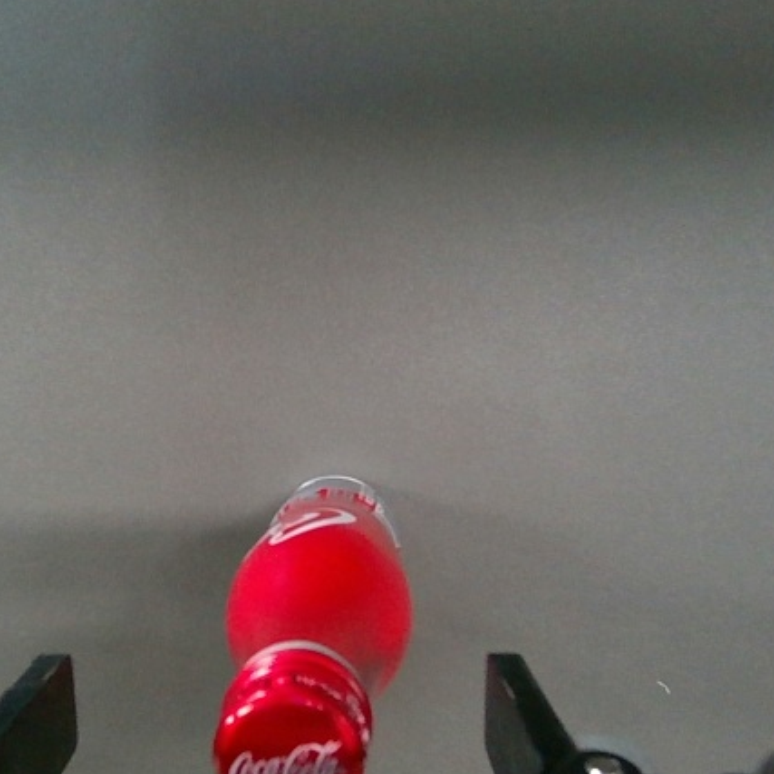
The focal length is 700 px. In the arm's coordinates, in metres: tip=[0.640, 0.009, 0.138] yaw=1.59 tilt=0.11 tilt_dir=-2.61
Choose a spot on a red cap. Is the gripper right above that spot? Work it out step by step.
Red cap: at (290, 767)
Spot straight below the gripper: (272, 666)
Offset right in the picture ~ 0.007 m
Offset up in the picture ~ -0.004 m
Picture right, in the arm's axes = (cos(yaw), sin(yaw)) = (cos(1.59), sin(1.59)) = (-0.019, 1.000)
Picture up, in the arm's axes = (-sin(yaw), cos(yaw)) = (-1.000, -0.019)
Move = offset right * picture right + offset up * picture up = 0.007 * (-0.019, 1.000) + (-0.004) * (-1.000, -0.019) = (0.004, 0.007) m
New position = tip + move = (0.640, 0.009) + (0.004, 0.007) = (0.644, 0.016) m
Distance to move = sqrt(0.004**2 + 0.007**2) = 0.008 m
Lined up (within 0.02 m)? 0.008 < 0.02, so yes
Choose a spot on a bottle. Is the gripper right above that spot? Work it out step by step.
Bottle: at (318, 609)
Spot straight below the gripper: (272, 666)
Offset right in the picture ~ 0.010 m
Offset up in the picture ~ 0.013 m
Picture right, in the arm's axes = (cos(yaw), sin(yaw)) = (cos(1.59), sin(1.59)) = (-0.019, 1.000)
Picture up, in the arm's axes = (-sin(yaw), cos(yaw)) = (-1.000, -0.019)
Move = offset right * picture right + offset up * picture up = 0.010 * (-0.019, 1.000) + 0.013 * (-1.000, -0.019) = (-0.013, 0.010) m
New position = tip + move = (0.640, 0.009) + (-0.013, 0.010) = (0.627, 0.019) m
Distance to move = sqrt((-0.013)**2 + 0.010**2) = 0.016 m
Lined up (within 0.02 m)? 0.016 < 0.02, so yes
